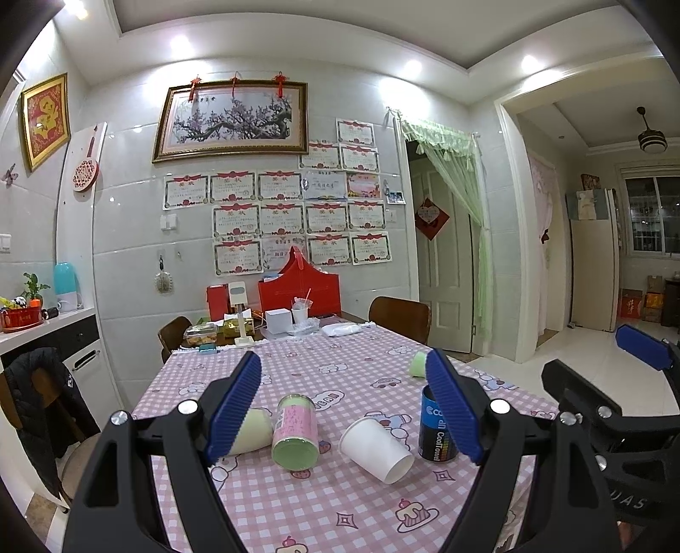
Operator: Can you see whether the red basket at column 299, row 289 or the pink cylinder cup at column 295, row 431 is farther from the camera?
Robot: the red basket
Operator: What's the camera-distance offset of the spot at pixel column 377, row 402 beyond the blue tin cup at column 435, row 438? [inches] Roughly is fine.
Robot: 8 inches
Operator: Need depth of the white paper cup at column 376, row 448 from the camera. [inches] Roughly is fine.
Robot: 11 inches
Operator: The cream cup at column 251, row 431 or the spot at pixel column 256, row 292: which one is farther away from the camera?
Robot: the spot at pixel column 256, row 292
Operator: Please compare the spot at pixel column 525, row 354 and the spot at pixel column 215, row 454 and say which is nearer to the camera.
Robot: the spot at pixel column 215, row 454
